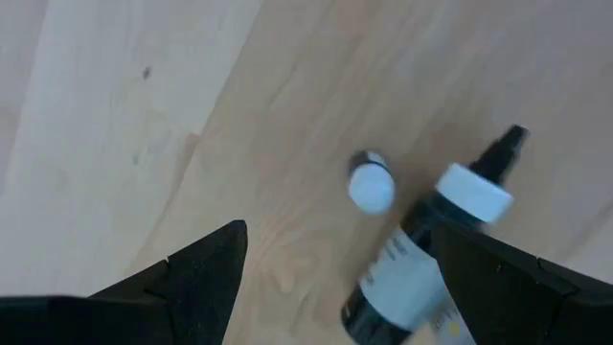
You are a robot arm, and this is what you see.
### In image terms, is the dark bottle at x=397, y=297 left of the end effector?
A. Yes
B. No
B

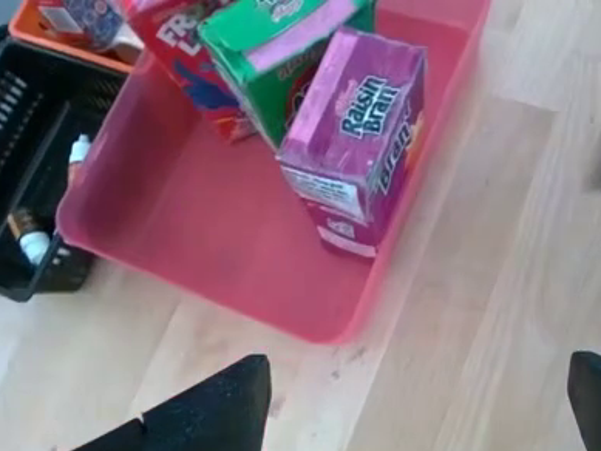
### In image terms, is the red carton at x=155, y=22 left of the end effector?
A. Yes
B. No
A

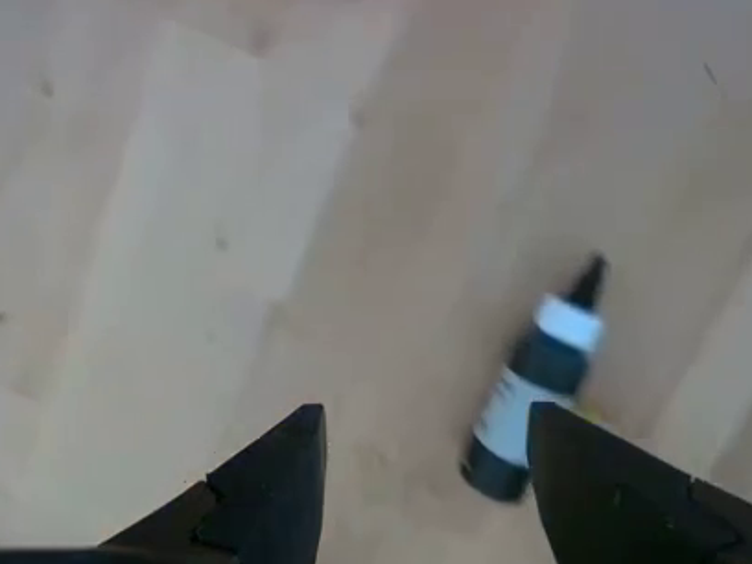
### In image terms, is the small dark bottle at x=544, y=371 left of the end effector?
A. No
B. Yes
A

